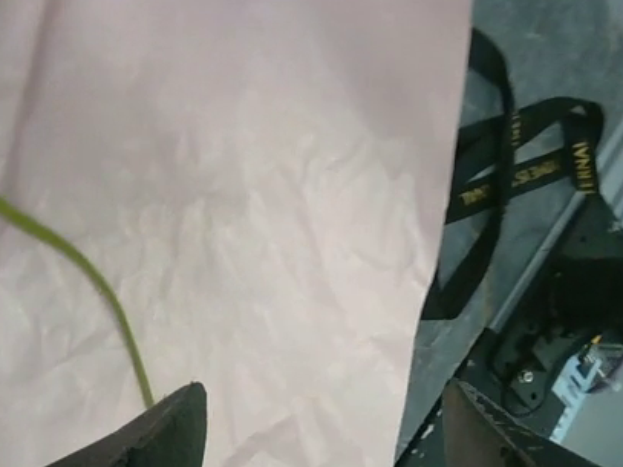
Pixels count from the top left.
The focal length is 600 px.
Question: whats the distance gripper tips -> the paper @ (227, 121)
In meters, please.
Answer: approx. 0.250m

